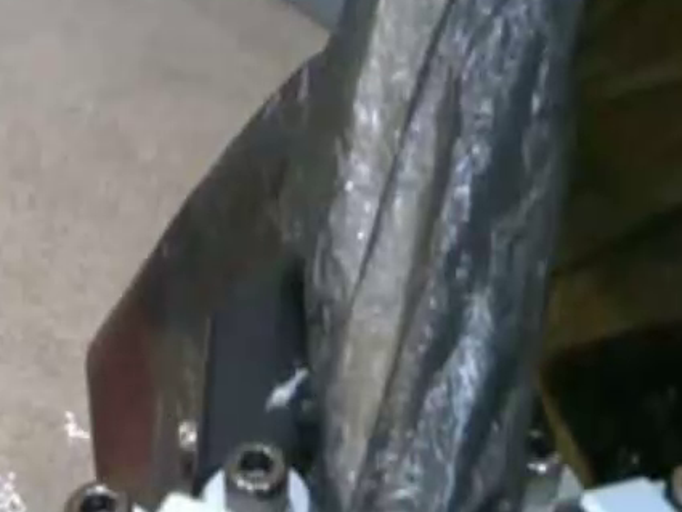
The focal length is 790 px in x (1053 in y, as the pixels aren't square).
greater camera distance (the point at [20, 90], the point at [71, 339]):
the point at [20, 90]
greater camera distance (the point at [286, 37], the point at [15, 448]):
the point at [286, 37]
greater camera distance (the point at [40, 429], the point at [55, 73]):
the point at [55, 73]
